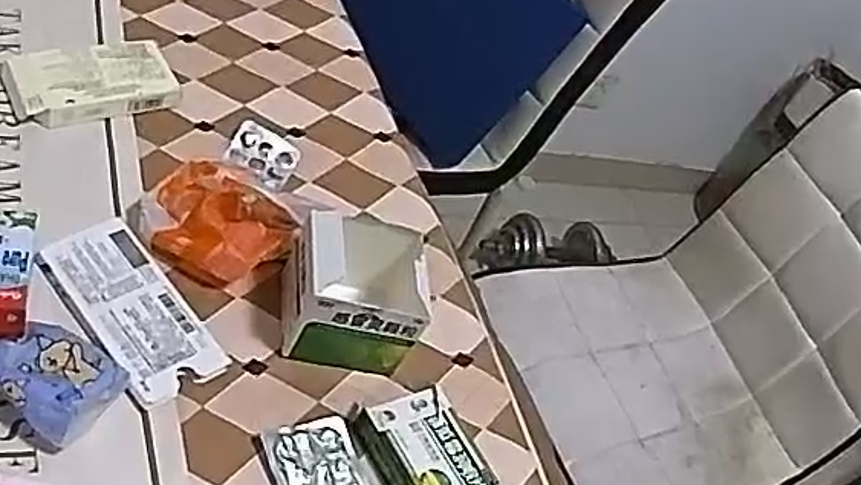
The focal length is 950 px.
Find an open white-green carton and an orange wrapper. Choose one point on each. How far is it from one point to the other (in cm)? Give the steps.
Open white-green carton: at (357, 286), depth ≈ 64.8 cm
Orange wrapper: at (211, 221), depth ≈ 69.0 cm
Offset across the image ≈ 12.0 cm
Depth offset = 69.0 − 64.8 = 4.2 cm
Straight-line distance = √(offset across the image² + depth offset²) = √(12.0² + 4.2²) = 12.7 cm
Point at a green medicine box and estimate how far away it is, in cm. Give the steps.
Position in the image: (436, 461)
Opposite edges: (383, 483), (467, 432)
Apparent span = √((467 − 383)² + (483 − 432)²) = 98 px
Actual span ≈ 7.2 cm
Depth = focal length × actual span ÷ apparent span = 950 × 7.2 ÷ 98 = 69.8 cm
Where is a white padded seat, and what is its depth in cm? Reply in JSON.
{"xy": [762, 315], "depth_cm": 131.0}
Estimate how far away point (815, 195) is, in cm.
123.5
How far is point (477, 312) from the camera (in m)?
0.78
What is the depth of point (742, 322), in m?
1.34
